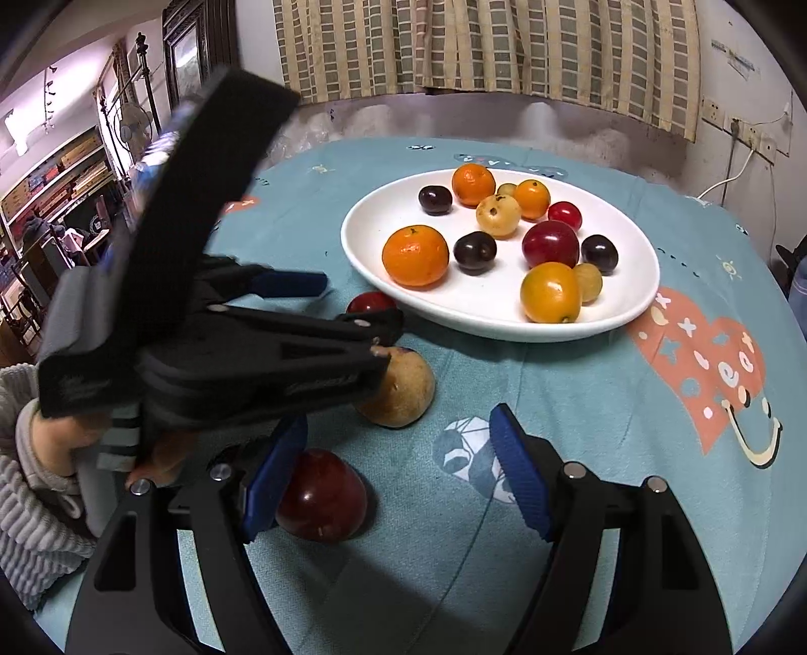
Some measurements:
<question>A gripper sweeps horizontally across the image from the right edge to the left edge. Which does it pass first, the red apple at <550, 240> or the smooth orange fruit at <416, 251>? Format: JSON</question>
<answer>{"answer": "the red apple"}</answer>
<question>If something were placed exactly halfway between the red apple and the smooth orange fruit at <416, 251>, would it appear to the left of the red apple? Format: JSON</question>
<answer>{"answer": "yes"}</answer>
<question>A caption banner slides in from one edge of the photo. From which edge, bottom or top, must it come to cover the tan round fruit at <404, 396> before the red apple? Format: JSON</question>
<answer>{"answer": "bottom"}</answer>
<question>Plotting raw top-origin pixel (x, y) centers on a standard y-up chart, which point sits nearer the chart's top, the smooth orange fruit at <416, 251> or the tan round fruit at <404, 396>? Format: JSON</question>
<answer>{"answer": "the tan round fruit"}</answer>
